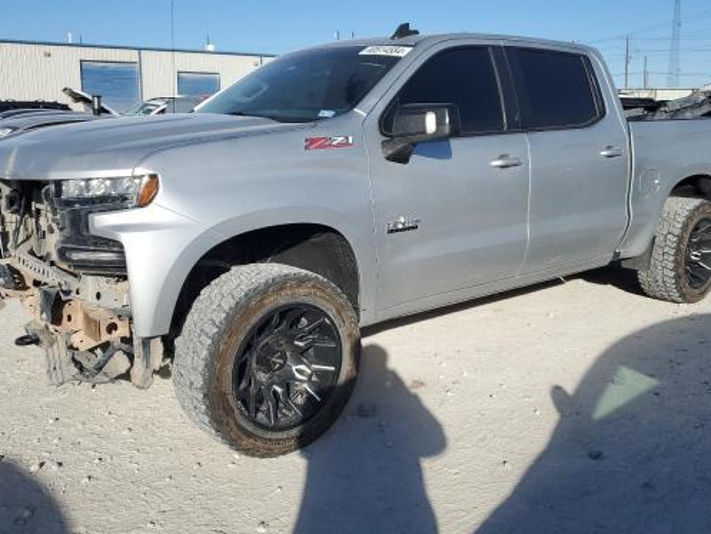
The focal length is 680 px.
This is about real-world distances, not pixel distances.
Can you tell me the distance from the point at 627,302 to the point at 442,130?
9.35 ft

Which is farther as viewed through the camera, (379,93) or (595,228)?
(595,228)

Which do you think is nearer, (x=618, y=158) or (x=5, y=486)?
(x=5, y=486)

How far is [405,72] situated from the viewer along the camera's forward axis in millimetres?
3564

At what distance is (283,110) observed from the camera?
3707 mm

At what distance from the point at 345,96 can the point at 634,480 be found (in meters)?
2.28

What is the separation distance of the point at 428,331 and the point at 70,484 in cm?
247

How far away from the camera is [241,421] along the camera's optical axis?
2.95 meters

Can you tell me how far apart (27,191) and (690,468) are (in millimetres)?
3342

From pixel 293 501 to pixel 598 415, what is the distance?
164 centimetres

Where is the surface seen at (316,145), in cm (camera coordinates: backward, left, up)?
(-315, 18, 57)

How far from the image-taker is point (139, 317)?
276cm

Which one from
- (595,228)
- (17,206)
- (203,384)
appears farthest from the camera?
(595,228)

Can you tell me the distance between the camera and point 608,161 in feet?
14.6

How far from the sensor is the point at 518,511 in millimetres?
2686

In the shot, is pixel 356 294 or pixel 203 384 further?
pixel 356 294

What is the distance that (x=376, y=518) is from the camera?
2662 mm

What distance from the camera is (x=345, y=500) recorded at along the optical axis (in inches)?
110

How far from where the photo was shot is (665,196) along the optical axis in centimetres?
493

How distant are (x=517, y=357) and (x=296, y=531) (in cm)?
207

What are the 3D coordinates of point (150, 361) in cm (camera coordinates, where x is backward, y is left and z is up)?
(-295, 88, -41)

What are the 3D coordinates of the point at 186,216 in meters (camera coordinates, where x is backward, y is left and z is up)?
(-2.76, 0.69, 0.21)

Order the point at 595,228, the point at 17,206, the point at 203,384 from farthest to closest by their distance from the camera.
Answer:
the point at 595,228 > the point at 17,206 > the point at 203,384
